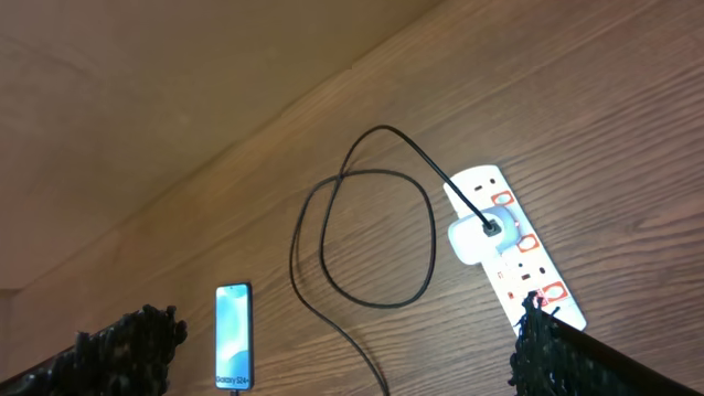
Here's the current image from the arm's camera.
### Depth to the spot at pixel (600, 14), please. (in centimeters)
Approximately 41.5 centimeters.

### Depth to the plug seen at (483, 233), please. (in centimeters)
Approximately 37.2 centimeters.

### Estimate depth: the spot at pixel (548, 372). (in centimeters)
Approximately 8.3 centimeters.

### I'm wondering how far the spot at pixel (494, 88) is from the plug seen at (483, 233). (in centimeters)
Approximately 20.1 centimeters.

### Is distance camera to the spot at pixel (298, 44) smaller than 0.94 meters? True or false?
True.

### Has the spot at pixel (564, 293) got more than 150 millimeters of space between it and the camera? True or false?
True.

